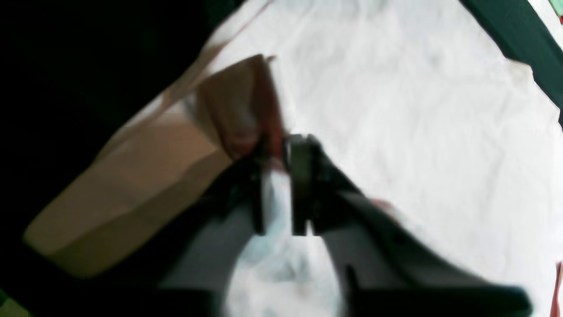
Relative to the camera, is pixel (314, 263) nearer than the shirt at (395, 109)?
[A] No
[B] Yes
[B]
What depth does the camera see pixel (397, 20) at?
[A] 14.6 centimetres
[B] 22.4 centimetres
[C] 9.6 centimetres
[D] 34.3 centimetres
[B]
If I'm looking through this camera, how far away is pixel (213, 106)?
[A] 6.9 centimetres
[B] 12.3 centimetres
[B]
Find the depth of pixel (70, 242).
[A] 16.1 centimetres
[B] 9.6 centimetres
[B]
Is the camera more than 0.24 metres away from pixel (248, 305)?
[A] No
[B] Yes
[A]
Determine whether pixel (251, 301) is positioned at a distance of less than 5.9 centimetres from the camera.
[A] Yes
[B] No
[B]
